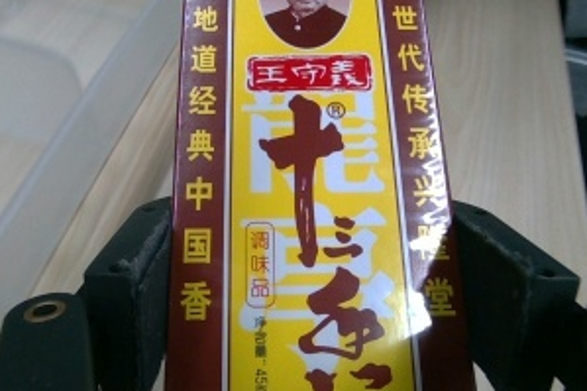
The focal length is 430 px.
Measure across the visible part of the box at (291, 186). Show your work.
True span: about 5.5 cm
Edge pixels: (175, 186), (446, 186)
Span in the image = 446 - 175 = 271 px
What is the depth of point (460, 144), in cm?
22.8
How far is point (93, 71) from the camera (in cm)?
23.6
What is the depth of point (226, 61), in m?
0.094
